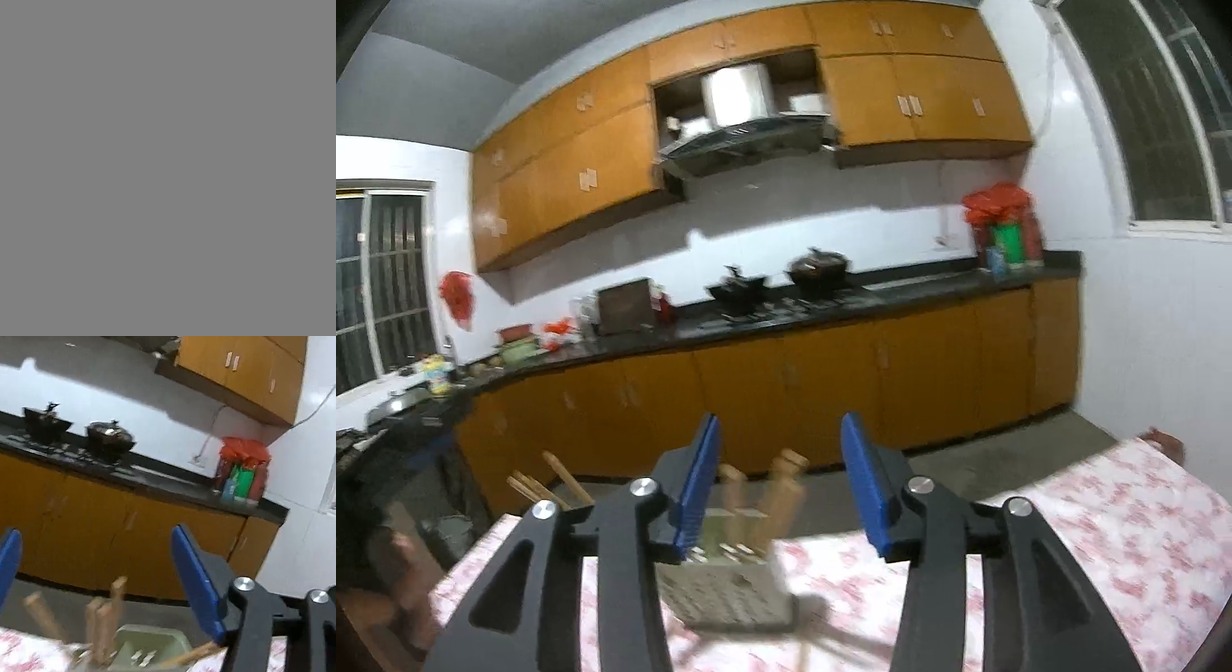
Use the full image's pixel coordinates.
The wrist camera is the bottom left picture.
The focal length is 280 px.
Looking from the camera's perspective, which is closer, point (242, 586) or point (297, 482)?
point (242, 586)

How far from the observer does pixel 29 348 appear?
149.0 centimetres

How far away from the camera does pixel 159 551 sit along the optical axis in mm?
1651

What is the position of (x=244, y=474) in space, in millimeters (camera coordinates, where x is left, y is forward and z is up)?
(-609, 2139, 211)

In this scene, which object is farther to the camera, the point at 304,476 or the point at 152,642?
the point at 304,476

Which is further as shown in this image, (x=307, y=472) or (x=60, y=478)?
(x=307, y=472)

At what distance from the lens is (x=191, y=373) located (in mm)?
1656

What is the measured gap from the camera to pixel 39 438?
139.6 cm

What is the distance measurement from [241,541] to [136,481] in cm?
88.0

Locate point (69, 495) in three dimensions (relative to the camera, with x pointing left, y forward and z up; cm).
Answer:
(49.8, 134.8, 3.7)

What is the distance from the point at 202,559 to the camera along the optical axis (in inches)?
4.11

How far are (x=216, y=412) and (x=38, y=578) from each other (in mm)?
1788

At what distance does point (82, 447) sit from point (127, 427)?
0.375 metres

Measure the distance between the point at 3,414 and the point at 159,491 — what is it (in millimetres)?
1161

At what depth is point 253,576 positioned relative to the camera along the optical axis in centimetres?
205.7

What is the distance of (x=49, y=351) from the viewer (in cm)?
155.0

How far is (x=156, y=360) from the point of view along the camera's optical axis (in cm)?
185.5
